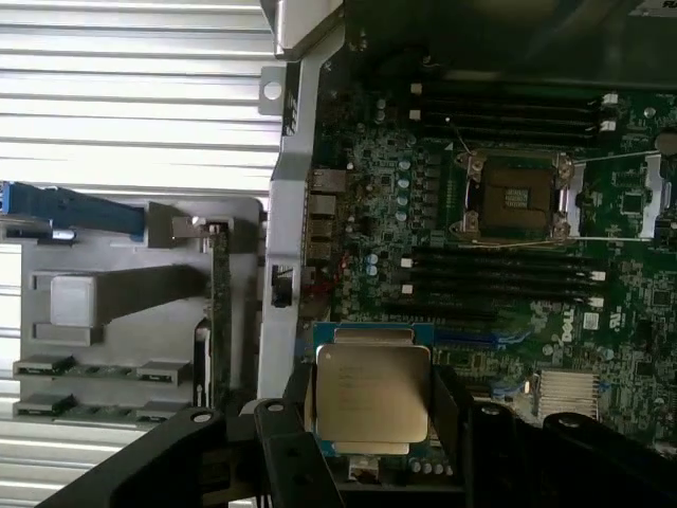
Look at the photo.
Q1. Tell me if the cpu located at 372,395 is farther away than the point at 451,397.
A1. Yep.

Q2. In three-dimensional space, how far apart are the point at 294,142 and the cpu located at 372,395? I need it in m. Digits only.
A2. 0.131

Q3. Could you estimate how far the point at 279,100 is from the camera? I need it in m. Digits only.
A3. 0.210

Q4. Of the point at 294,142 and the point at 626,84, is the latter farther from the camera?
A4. Yep.

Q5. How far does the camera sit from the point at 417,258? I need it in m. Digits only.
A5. 0.340

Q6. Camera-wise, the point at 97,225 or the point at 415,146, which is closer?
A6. point at 97,225

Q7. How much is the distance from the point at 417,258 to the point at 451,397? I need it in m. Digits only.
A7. 0.229

